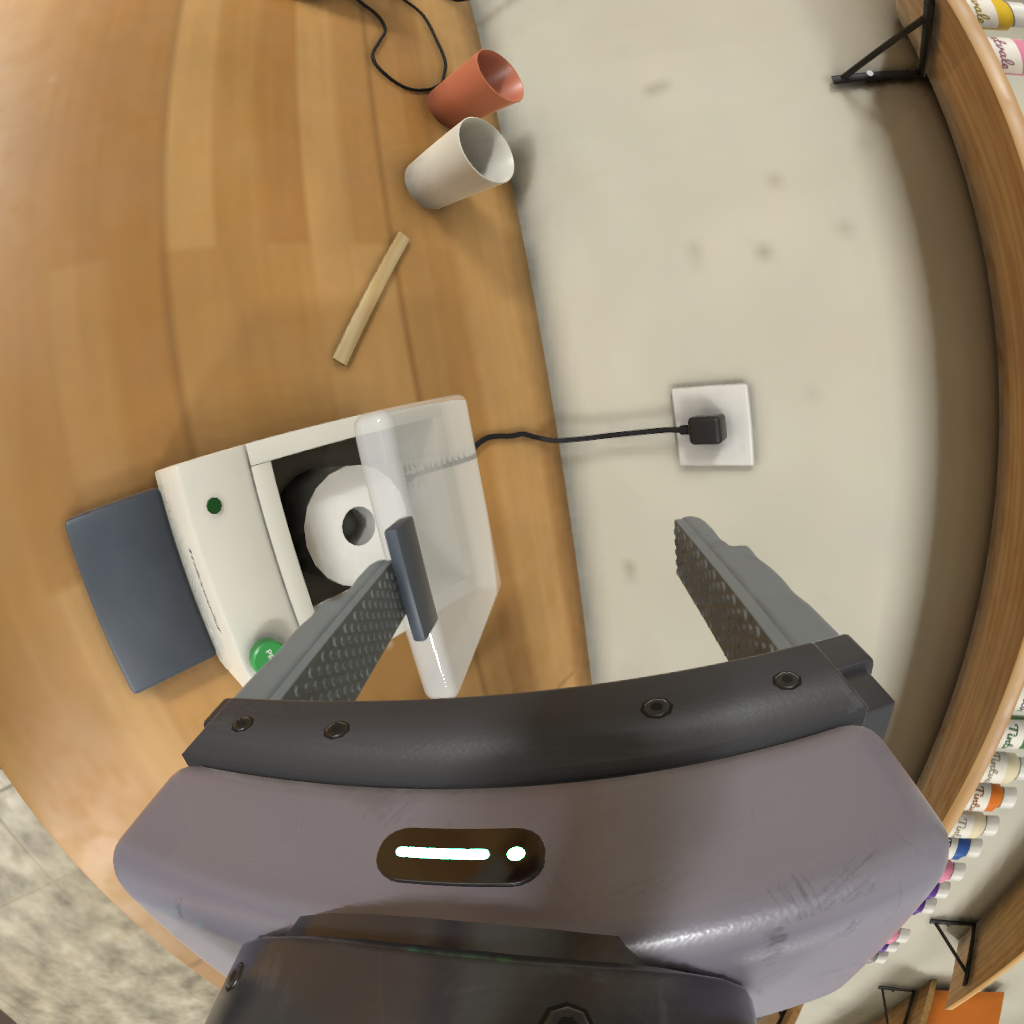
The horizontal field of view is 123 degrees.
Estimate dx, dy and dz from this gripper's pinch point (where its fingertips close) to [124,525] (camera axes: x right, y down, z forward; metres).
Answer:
(-0.245, -0.014, 0.039)

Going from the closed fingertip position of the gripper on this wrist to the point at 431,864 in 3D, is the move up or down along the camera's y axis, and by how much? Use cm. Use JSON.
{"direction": "down", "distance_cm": 1.6}

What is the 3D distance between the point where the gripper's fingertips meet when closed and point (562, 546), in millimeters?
426

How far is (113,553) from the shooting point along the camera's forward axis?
0.712 ft

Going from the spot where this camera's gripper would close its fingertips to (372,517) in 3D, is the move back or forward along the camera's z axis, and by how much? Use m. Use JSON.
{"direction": "forward", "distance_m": 0.126}

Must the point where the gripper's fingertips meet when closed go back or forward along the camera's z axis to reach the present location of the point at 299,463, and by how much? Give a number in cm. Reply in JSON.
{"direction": "forward", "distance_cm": 13.5}

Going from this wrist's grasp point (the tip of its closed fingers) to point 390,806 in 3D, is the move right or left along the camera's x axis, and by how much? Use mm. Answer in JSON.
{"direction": "left", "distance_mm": 24}

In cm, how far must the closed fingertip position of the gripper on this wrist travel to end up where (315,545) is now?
15.9

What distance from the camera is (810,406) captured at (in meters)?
0.387

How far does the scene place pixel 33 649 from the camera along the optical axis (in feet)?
0.596

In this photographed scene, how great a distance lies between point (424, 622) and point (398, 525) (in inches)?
1.66

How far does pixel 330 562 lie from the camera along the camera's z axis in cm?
28.4

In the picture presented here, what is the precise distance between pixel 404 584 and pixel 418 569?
12 mm

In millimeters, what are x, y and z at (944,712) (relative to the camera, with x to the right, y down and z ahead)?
(494, 229, 348)

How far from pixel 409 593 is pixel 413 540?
2.2cm

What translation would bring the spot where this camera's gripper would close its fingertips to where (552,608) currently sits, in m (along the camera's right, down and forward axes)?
(0.042, 0.101, 0.411)

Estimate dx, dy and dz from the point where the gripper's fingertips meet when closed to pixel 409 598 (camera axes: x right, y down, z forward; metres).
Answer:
(-0.050, 0.012, 0.001)

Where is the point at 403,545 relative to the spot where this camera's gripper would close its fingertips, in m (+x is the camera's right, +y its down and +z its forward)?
(-0.051, -0.009, -0.003)

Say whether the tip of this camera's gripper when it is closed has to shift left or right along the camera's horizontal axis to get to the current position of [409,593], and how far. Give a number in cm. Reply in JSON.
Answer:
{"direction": "left", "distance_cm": 5.0}

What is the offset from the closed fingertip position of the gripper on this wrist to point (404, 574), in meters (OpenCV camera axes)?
(-0.051, 0.002, -0.002)
